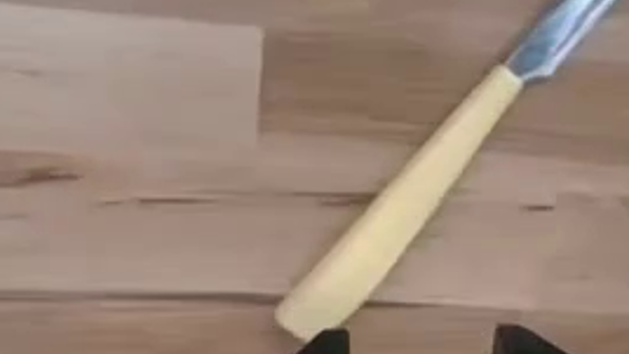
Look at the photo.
Please estimate how far the spot at pixel (369, 296) lies from the knife at (519, 85).
1: 6 cm 2: 9 cm
Answer: 2
Depth reading at the knife at (519, 85)?
1: 12 cm 2: 24 cm
Answer: 2
Estimate the distance that separates the spot at pixel (167, 312) and the spot at pixel (153, 109).
1: 3 cm 2: 7 cm 3: 15 cm
Answer: 2
